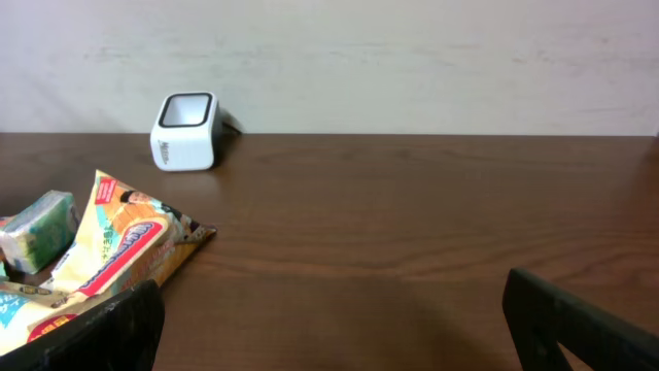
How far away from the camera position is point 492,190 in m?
0.447

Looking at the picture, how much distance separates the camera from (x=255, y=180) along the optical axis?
0.476 m

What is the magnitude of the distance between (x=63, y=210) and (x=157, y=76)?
30.8 centimetres

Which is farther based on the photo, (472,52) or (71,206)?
(472,52)

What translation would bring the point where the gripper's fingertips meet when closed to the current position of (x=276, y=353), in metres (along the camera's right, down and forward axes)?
(-0.038, 0.095, 0.160)

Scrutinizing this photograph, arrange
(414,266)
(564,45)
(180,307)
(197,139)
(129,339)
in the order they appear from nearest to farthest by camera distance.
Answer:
(129,339)
(180,307)
(414,266)
(197,139)
(564,45)

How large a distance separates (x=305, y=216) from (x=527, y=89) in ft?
1.456

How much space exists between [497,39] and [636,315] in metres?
0.415

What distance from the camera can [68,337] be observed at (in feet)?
0.216

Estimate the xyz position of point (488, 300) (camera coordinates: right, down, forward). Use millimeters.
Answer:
(144, 103, 295)

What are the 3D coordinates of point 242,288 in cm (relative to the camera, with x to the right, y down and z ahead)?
(-7.8, 9.7, 31.0)

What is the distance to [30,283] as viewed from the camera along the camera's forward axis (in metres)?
0.316

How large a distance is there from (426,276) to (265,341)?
159mm

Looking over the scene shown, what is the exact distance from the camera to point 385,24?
513 millimetres

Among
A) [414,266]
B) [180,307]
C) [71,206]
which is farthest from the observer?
[71,206]

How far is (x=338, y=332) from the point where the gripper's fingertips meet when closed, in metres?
0.195

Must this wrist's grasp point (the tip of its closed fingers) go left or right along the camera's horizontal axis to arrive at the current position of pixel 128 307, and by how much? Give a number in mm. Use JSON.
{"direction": "left", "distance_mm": 47}

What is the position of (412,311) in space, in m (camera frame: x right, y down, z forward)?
(0.074, 0.109, 0.285)

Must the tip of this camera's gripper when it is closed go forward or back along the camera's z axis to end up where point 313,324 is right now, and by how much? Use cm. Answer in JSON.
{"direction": "forward", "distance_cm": 18.2}

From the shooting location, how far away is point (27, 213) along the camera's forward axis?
0.328m

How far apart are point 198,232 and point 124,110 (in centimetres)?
39.6

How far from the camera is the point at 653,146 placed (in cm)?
55.4

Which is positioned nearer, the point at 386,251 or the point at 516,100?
the point at 386,251

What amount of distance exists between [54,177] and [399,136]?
1.813 ft

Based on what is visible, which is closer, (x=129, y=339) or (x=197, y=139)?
(x=129, y=339)

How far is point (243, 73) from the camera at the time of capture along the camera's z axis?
0.561 meters

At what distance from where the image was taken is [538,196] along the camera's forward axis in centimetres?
43.3
